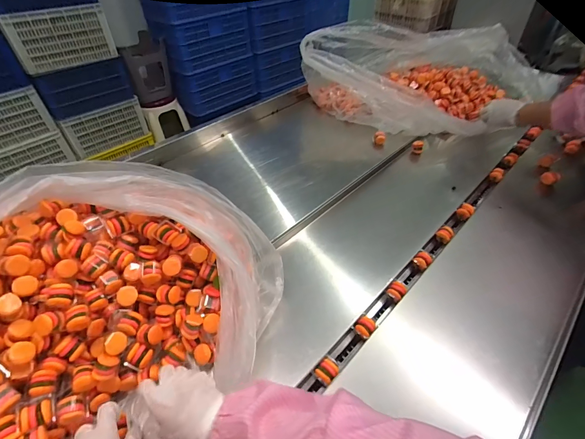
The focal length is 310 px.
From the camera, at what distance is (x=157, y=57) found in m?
1.962

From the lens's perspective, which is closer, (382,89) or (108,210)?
(108,210)

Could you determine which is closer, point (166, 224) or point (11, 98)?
point (166, 224)

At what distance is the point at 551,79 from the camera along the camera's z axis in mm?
1354

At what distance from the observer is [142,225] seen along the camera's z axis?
1.802 feet

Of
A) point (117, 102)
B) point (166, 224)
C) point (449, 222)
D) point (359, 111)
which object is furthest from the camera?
point (117, 102)

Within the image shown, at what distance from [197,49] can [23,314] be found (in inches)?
75.91

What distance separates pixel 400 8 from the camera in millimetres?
1559

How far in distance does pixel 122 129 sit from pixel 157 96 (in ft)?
1.098

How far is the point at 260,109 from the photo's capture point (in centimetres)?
117.8

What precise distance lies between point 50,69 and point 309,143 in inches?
58.52

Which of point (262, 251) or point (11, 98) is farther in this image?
point (11, 98)

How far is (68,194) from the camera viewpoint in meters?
0.507

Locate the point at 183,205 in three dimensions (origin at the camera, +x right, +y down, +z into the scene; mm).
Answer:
(-178, -23, 511)

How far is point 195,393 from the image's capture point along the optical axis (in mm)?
400

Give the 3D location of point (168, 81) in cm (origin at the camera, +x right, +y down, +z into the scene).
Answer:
(-81.0, -90.2, 204.0)

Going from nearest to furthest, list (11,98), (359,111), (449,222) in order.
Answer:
1. (449,222)
2. (359,111)
3. (11,98)

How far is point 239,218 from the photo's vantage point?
606 mm

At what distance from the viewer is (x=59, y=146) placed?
1.806m

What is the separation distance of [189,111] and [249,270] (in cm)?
192.0

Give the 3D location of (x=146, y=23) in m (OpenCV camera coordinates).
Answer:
(-0.938, -1.261, 2.012)

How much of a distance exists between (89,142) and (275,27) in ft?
4.860

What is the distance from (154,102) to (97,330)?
201.9 cm
